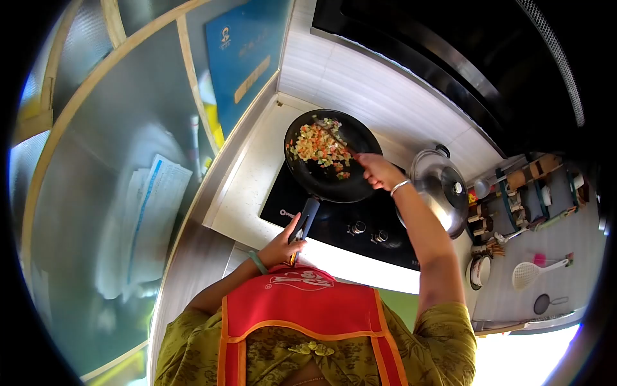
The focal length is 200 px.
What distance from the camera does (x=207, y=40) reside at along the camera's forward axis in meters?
0.222

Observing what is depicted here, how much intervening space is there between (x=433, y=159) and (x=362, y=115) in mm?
345

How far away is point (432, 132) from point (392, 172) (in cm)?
49.7

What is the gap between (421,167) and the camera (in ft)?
2.059

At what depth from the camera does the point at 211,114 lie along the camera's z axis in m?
0.366

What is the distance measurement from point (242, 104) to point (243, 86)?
0.195 ft

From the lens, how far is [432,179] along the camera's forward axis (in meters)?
0.576

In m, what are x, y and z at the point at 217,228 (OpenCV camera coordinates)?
(-0.309, 0.143, 0.585)

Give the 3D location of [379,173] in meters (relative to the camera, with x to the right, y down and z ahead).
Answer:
(0.152, -0.025, 0.426)

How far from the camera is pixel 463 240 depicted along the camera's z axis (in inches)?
31.92

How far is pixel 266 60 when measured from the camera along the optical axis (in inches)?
19.98

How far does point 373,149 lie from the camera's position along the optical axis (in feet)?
2.068

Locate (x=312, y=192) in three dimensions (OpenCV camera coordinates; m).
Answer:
(0.004, 0.021, 0.538)

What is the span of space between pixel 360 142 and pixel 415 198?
1.115ft

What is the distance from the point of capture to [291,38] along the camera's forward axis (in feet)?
1.761

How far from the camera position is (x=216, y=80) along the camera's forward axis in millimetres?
314

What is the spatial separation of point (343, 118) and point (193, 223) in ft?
1.976
